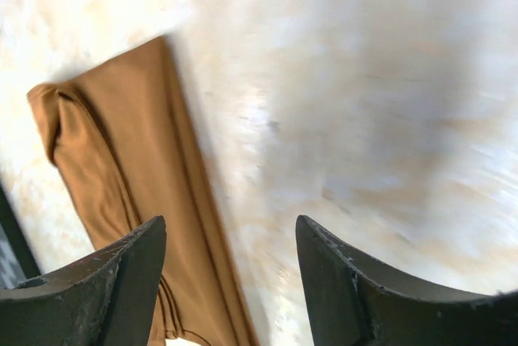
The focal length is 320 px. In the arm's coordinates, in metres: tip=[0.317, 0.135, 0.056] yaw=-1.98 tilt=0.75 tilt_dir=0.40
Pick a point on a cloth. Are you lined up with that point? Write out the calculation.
Cloth: at (111, 114)
Going straight down, the gripper lands at: (272, 191)
Error right in the image ≈ -0.125 m
Error up in the image ≈ 0.031 m
Image right, in the arm's axes = (cos(yaw), sin(yaw)) = (cos(-1.98), sin(-1.98)) = (-0.398, -0.917)
Image up, in the arm's axes = (-sin(yaw), cos(yaw)) = (0.917, -0.398)
Move = error right × image right + error up × image up = -0.125 × (-0.398, -0.917) + 0.031 × (0.917, -0.398) = (0.078, 0.102) m
New position = tip + move = (0.317, 0.135) + (0.078, 0.102) = (0.395, 0.237) m
Distance to move = √(0.078² + 0.102²) = 0.128 m
Lined up (within 0.02 m)? 0.128 ≥ 0.02, so no
